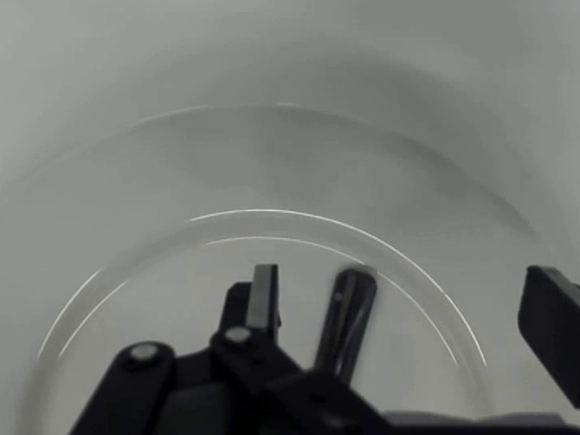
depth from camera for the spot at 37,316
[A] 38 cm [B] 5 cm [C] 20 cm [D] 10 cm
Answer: C
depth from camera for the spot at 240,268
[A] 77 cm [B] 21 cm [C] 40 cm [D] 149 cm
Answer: B
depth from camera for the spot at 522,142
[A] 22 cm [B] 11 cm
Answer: A
